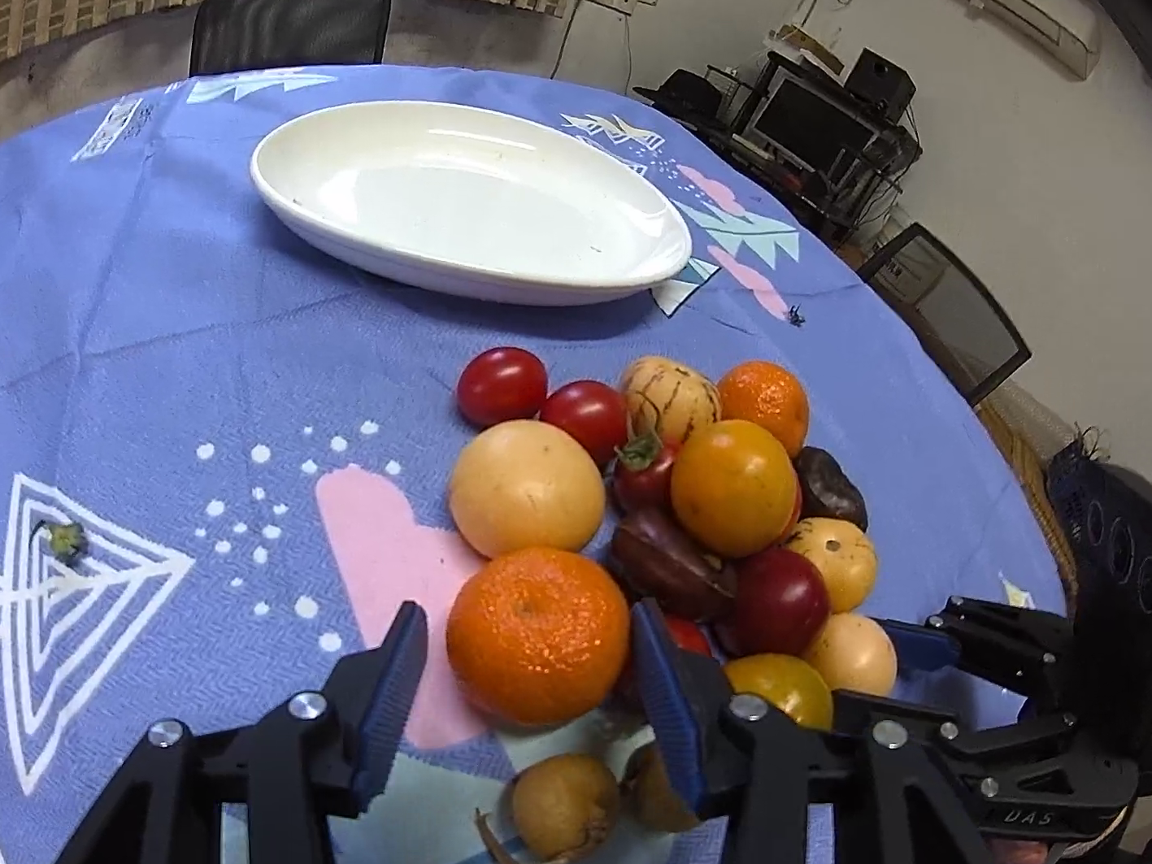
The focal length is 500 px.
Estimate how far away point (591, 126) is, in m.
0.429
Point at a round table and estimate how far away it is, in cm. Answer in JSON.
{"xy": [118, 310], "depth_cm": 15.3}
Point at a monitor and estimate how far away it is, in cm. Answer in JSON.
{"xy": [809, 118], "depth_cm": 115.8}
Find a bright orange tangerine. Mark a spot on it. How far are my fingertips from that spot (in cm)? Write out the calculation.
Where the fingertips would meet: at (523, 613), depth ≈ 13.1 cm
Bright orange tangerine: at (538, 633), depth ≈ 10.7 cm
Ahead = object depth − fingertip depth = 10.7 − 13.1 = -2.4 cm
Right of the fingertips ≈ 0.3 cm
Down from the fingertips ≈ -0.1 cm
Total distance = √(ahead² + right² + down²) = √((-2.4)² + 0.3² + (-0.1)²) = 2.4 cm
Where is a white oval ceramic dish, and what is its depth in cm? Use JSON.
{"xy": [467, 199], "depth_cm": 26.6}
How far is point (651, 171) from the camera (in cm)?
40.8
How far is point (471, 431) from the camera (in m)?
0.175
